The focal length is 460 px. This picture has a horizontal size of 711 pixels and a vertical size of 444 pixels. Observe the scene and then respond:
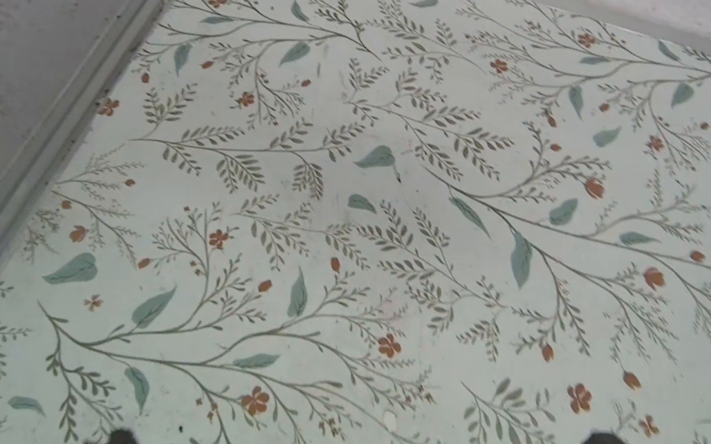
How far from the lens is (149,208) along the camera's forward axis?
0.342m

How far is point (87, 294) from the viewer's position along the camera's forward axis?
0.318 meters

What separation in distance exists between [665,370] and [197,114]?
1.262 ft

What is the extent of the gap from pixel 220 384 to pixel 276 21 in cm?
28.8

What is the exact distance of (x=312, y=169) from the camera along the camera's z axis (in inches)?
14.14

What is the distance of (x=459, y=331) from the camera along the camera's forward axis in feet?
1.044

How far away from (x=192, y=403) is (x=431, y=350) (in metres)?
0.154

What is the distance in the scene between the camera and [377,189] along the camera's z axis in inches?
14.00

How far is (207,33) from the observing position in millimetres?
404

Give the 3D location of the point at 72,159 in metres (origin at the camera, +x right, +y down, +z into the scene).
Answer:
(-0.212, -0.045, 0.355)

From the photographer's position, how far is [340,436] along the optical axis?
29.3 cm

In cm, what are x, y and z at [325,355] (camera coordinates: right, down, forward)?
(-2.0, 8.1, 31.0)

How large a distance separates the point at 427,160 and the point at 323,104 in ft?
0.316

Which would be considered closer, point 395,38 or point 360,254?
point 360,254

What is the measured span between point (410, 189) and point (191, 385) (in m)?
0.195

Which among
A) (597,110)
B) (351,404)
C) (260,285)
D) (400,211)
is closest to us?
(351,404)

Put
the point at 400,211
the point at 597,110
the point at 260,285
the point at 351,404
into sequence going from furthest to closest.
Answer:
the point at 597,110 → the point at 400,211 → the point at 260,285 → the point at 351,404

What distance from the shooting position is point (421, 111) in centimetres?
38.3

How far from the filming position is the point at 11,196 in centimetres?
38.4

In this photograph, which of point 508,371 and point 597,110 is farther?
point 597,110

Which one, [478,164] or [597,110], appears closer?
[478,164]

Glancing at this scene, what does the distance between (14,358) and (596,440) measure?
1.105ft

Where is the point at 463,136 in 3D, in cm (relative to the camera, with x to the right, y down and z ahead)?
(8.8, -6.6, 37.5)
